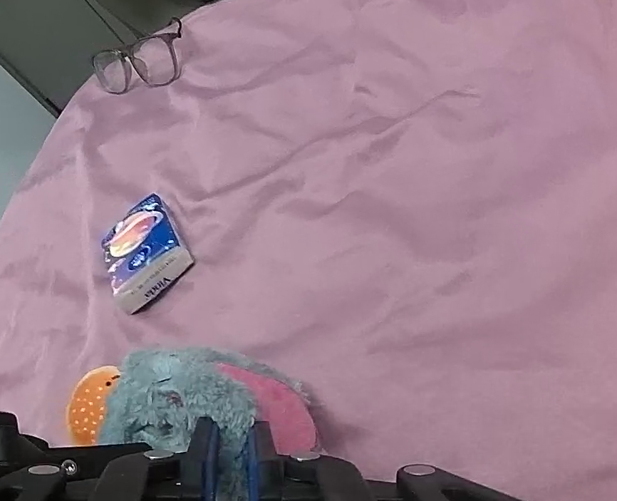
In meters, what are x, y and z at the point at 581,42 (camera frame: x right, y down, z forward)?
(0.154, -0.117, 0.253)

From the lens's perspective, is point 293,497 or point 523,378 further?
point 523,378

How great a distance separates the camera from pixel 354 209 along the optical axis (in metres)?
0.269

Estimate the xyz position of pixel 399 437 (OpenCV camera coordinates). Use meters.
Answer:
(0.035, 0.068, 0.186)

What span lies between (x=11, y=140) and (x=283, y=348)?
149.2cm

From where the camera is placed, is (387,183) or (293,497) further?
(387,183)

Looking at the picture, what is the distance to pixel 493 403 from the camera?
17.7 centimetres

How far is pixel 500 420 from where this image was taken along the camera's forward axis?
0.172 meters

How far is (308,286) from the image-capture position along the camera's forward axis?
25.5cm

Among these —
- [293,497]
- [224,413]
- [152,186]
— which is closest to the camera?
[293,497]

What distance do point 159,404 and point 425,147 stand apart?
0.626 feet

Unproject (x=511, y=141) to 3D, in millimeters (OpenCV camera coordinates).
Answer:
(100, -54, 244)

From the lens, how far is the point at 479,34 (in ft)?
0.972

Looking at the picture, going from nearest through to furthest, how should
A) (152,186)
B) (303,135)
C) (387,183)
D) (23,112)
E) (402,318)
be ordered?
(402,318), (387,183), (303,135), (152,186), (23,112)

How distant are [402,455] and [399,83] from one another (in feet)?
0.716

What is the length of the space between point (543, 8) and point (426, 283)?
0.198 meters

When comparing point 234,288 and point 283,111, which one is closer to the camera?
point 234,288

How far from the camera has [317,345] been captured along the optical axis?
23.1 centimetres

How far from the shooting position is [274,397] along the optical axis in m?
0.147

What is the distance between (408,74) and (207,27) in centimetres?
24.1

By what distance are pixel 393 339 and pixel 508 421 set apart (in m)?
0.061

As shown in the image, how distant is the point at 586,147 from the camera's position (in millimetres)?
220

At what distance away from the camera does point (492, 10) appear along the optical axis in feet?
0.990
